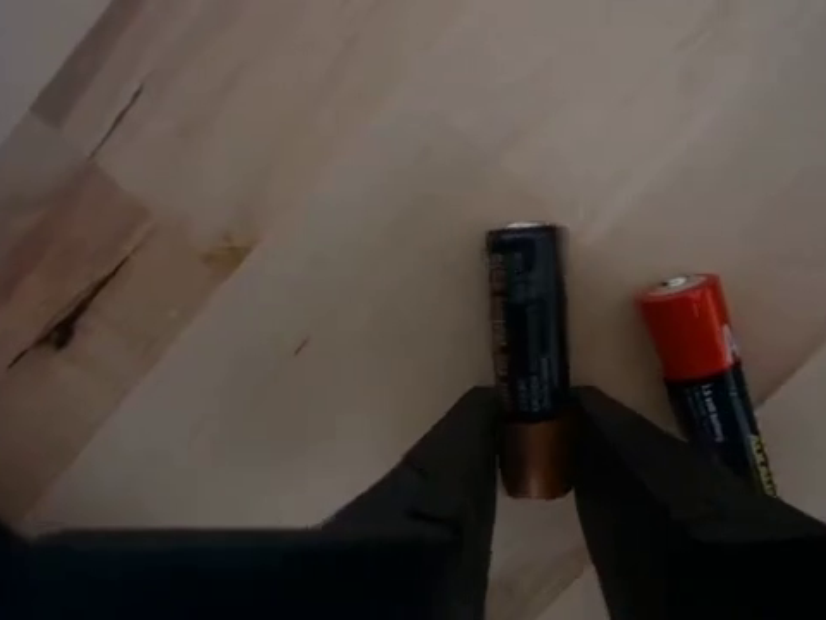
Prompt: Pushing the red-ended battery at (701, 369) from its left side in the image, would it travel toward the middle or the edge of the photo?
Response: the edge

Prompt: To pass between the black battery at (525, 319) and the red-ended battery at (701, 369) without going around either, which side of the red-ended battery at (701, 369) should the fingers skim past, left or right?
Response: left

